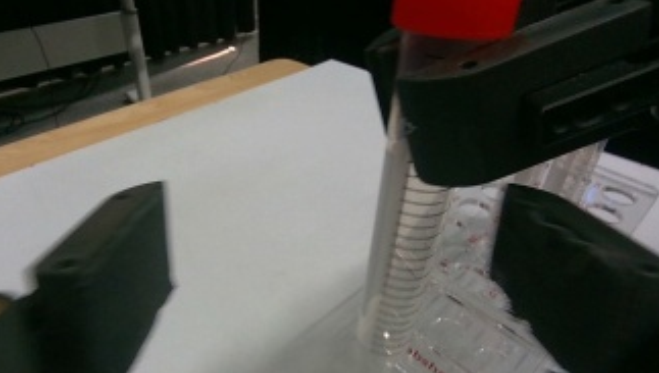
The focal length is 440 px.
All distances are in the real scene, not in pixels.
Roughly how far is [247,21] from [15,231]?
8.256 feet

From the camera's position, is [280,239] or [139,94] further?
[139,94]

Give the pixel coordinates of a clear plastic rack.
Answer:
[513,357]

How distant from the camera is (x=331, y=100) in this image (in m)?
0.515

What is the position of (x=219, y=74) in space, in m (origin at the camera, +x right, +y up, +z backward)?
(-0.555, 0.562, -2.188)

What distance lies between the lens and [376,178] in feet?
1.279

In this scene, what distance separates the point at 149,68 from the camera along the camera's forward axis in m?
2.189

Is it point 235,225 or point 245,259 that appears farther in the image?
point 235,225

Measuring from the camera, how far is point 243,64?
2326 mm

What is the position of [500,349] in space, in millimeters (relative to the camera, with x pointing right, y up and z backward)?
(72, -69, -193)

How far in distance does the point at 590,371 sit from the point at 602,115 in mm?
44

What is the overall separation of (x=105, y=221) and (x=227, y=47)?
260.0 cm

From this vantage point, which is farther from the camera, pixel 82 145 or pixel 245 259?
pixel 82 145

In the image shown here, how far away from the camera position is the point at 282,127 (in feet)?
1.496

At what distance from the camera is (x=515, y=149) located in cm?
8.4

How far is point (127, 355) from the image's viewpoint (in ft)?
0.261

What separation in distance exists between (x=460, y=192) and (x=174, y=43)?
2.352 meters

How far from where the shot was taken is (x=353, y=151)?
0.423 meters
